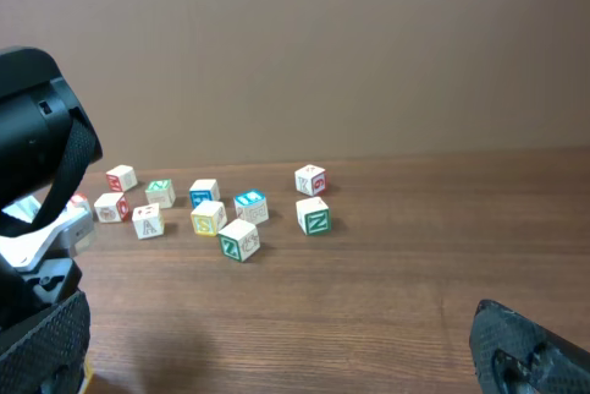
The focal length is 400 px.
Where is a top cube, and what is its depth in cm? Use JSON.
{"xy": [310, 175], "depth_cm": 52.2}
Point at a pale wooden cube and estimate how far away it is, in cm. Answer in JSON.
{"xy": [209, 218], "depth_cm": 46.3}
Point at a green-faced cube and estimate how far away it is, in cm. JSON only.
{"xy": [160, 193], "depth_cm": 54.0}
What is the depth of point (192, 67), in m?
0.605
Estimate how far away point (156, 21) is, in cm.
58.1
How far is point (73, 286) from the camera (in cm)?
23.5
